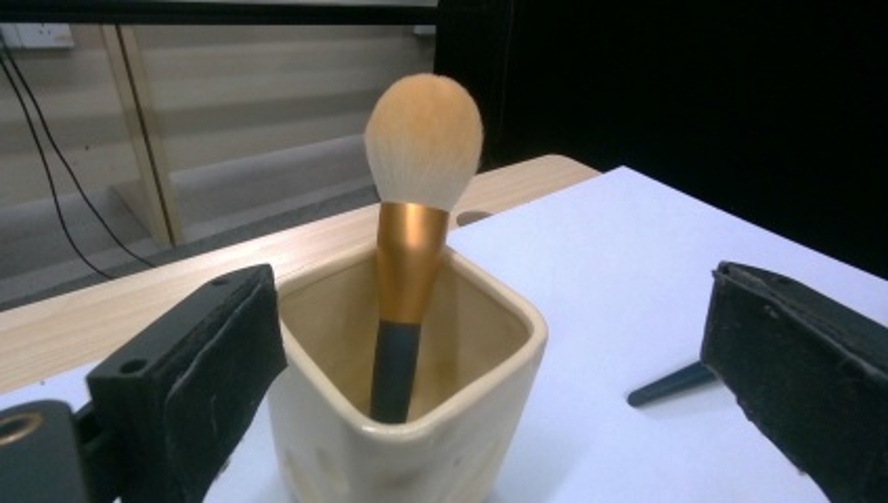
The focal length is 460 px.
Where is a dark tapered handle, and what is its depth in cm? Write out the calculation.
Position in the image: (398, 334)
Edges: (373, 370), (413, 374)
Span in the image = sqrt((413 - 373)^2 + (374 - 370)^2) = 40 px
True span: about 1.6 cm
Distance from the camera = focal length * true span / span in the image = 460 * 1.6 / 40 = 18.4 cm
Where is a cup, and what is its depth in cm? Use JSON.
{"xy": [359, 460], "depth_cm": 12.8}
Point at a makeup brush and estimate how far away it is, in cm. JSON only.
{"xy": [424, 133], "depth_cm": 16.3}
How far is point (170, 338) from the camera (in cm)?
6.5
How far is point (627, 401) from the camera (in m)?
0.275
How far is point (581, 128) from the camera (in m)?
1.180
